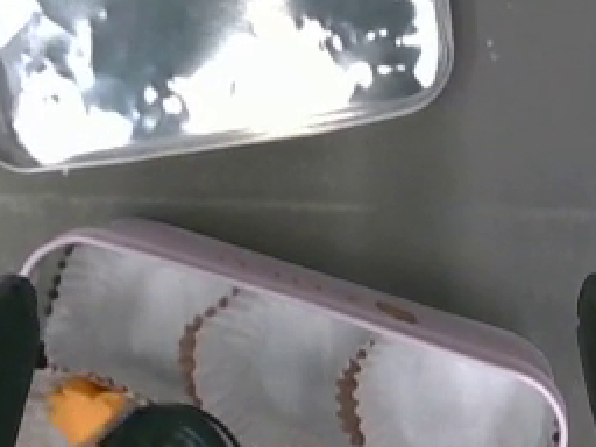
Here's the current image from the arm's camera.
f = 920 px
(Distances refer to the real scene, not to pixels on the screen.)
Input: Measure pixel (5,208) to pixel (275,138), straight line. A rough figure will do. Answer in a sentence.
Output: The actual distance between pixel (5,208) and pixel (275,138) is close to 0.11 metres.
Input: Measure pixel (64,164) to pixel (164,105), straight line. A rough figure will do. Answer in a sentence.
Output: The actual distance between pixel (64,164) and pixel (164,105) is close to 0.05 metres.
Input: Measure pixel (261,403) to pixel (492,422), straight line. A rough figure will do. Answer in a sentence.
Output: The actual distance between pixel (261,403) and pixel (492,422) is close to 0.08 metres.
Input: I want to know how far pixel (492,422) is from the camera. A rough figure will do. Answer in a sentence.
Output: The depth of pixel (492,422) is 0.32 metres.
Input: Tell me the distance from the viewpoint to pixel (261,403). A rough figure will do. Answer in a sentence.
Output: Relative to the camera, pixel (261,403) sits at a depth of 0.33 metres.
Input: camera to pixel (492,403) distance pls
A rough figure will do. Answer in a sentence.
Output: Along the camera's viewing axis, pixel (492,403) is 0.32 metres out.
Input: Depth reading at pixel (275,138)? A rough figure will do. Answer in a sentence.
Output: Pixel (275,138) lies at roughly 0.34 metres from the camera.
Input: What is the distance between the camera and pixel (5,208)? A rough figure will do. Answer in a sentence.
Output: Pixel (5,208) appears at a camera distance of 0.36 metres.
